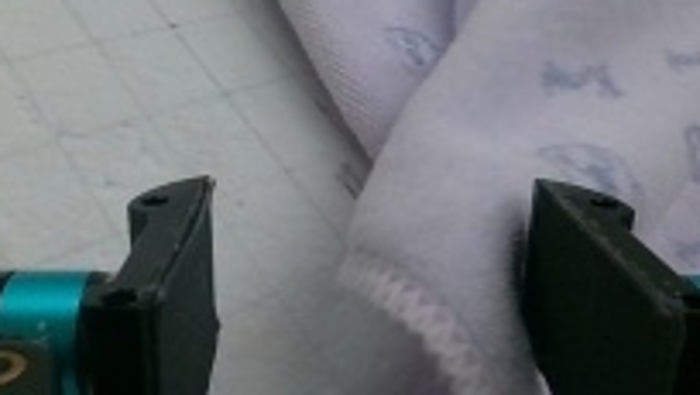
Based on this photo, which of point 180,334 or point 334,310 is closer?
point 180,334

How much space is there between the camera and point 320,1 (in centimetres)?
17.9

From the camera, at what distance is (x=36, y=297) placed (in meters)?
0.075

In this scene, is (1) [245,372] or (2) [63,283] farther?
(1) [245,372]

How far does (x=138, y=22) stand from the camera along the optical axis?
17.0cm

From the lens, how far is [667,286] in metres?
0.075

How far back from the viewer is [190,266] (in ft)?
0.267

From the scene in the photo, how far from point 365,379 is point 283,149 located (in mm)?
54

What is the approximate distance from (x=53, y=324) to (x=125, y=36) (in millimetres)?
106

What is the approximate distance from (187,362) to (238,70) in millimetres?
103

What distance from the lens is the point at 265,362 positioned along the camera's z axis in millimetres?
126

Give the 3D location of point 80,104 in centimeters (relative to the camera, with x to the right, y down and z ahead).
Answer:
(-5.5, -1.9, 14.8)

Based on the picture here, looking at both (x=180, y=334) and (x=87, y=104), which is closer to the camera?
(x=180, y=334)

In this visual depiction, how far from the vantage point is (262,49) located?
179mm

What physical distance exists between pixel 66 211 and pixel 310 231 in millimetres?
46

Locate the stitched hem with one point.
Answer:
(430, 321)

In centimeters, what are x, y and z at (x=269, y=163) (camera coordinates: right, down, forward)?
(-1.7, -0.7, 15.6)

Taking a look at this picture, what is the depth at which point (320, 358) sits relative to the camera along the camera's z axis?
0.429 ft
